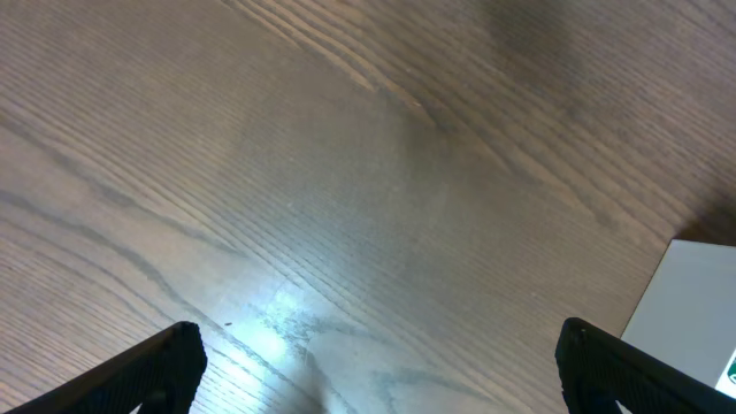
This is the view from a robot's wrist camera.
<question>I'd like the distance from the camera to pixel column 81, row 227. (in inches)</question>
<answer>12.7</answer>
<question>Can you tell how far pixel column 17, row 168 is from the camera, in inches?</question>
<answer>12.7</answer>
<question>Range to pixel column 713, row 84, in inches?</question>
<answer>12.7</answer>
<question>What distance separates pixel column 450, row 395 from pixel column 81, row 227, in inches?</question>
<answer>13.9</answer>
<question>please estimate depth for pixel column 450, row 395
(in inches)</question>
<answer>12.8</answer>
